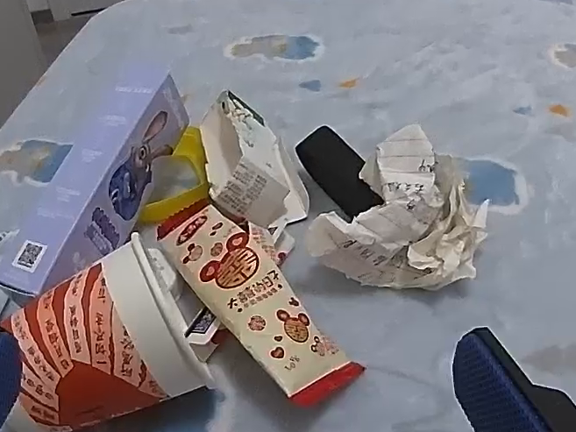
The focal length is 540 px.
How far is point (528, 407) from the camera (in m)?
0.077
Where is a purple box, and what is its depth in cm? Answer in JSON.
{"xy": [80, 220], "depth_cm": 25.0}
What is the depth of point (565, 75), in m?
0.380
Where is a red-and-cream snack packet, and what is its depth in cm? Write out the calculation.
Pixel: (226, 259)
Edges: (224, 325), (286, 280)
Size in the image = √((286 − 224)² + (325 − 280)²) = 77 px
True size ≈ 3.3 cm
Depth = focal length × true size / size in the image = 540 × 3.3 / 77 = 23.1 cm
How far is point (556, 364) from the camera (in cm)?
20.0
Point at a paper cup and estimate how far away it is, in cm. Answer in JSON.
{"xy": [104, 346], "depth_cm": 18.2}
